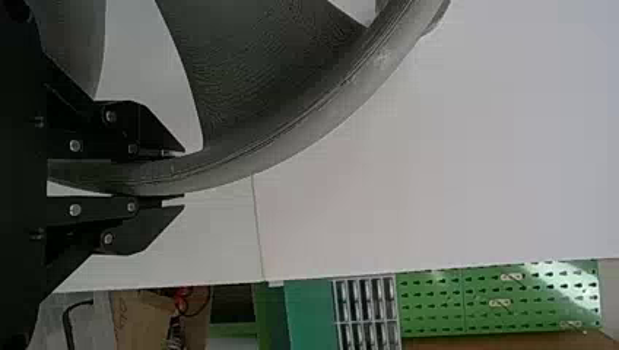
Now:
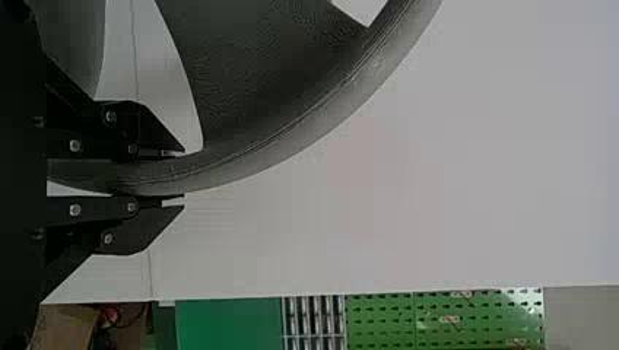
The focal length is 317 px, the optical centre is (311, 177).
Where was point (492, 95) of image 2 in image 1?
[598, 66]
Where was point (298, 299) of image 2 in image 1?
[349, 284]
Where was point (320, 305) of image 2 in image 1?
[372, 290]
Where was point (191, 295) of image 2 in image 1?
[302, 275]
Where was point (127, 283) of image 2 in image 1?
[239, 266]
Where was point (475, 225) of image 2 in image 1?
[582, 196]
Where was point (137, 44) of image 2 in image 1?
hidden
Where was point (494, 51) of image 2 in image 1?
[600, 21]
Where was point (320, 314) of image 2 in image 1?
[372, 300]
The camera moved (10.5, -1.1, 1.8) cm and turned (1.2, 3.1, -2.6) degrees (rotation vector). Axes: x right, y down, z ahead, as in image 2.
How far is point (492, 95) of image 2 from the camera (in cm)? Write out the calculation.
In image 1: (598, 66)
Lens distortion: small
Corrected for the turn = (598, 66) rotated by (-1.2, -3.1, 2.6) degrees = (571, 90)
Shift in x = 571 - 492 = 79 px
Pixels from centre = 571 - 311 = 260 px
Depth = (focal length × move right - pixels from centre × move ahead) / shift = (317 × 10.5 - 260 × 1.8) / 79 = (3328.5 - 468) / 79 = 2860.5 / 79 = 36.2 cm
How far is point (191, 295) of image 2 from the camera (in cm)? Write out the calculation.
In image 1: (302, 275)
Lens distortion: small
Corrected for the turn = (302, 275) rotated by (-1.2, -3.1, 2.6) degrees = (280, 282)
Shift in x = 280 - 191 = 89 px
Pixels from centre = 280 - 311 = -31 px
Depth = (focal length × move right - pixels from centre × move ahead) / shift = (317 × 10.5 - (-31) × 1.8) / 89 = (3328.5 - (-55.8)) / 89 = 3384.3 / 89 = 38.0 cm
